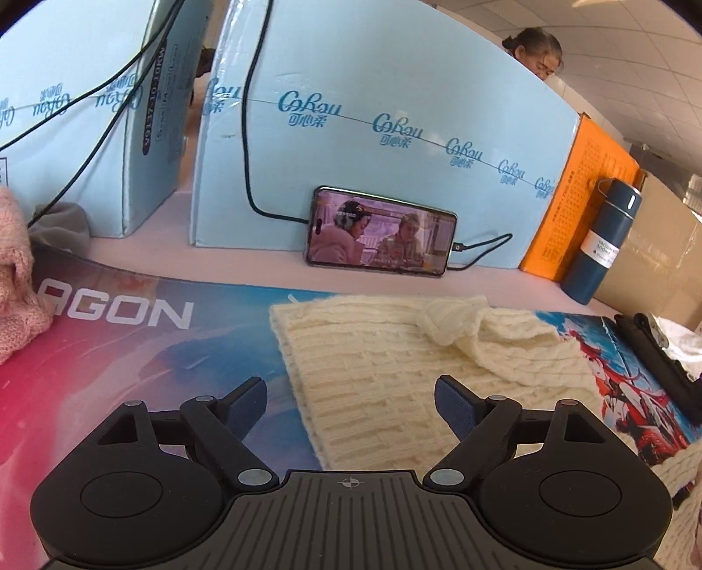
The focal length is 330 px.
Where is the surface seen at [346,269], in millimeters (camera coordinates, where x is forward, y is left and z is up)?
(323, 6, 33)

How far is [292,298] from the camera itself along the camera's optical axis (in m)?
0.25

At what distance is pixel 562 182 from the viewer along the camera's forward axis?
411 mm

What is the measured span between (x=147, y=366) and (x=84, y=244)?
0.516 feet

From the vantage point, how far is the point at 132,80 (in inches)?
6.93

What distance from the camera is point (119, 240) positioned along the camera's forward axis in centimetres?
25.4

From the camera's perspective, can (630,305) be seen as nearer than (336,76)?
No

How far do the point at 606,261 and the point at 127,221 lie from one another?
0.66 m

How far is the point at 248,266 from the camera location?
0.28m

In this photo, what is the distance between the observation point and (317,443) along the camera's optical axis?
151 mm

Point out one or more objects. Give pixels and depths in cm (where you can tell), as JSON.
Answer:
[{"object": "phone", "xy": [380, 233], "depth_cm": 32.0}, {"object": "printed desk mat", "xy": [110, 351], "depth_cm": 15.5}, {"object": "cream cable-knit sweater", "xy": [373, 351]}, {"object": "pink knit", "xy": [18, 298]}]

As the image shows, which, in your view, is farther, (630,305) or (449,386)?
(630,305)

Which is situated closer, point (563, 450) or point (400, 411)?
point (563, 450)

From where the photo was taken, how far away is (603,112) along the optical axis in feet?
10.94

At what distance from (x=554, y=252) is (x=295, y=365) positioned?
497 millimetres

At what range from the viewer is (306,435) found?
156 mm

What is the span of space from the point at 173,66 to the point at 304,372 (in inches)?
13.00

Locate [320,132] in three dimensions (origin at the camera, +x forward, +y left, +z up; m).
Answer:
(0.256, 0.028, 0.147)
